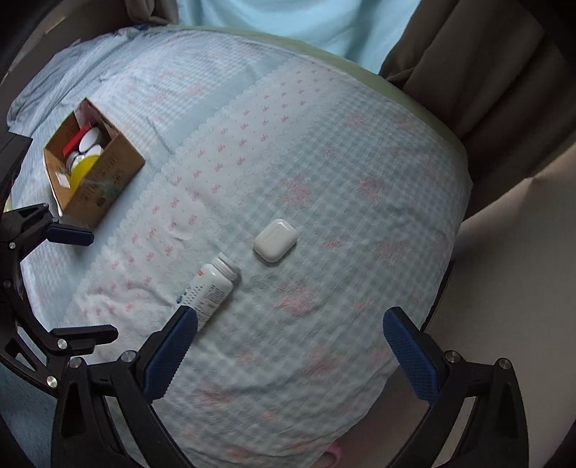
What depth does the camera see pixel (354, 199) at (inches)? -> 12.6 inches
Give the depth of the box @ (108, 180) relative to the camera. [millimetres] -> 272 millimetres
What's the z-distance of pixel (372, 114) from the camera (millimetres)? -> 365 millimetres
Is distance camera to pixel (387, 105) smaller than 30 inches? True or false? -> true
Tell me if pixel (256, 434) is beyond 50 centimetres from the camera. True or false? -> false
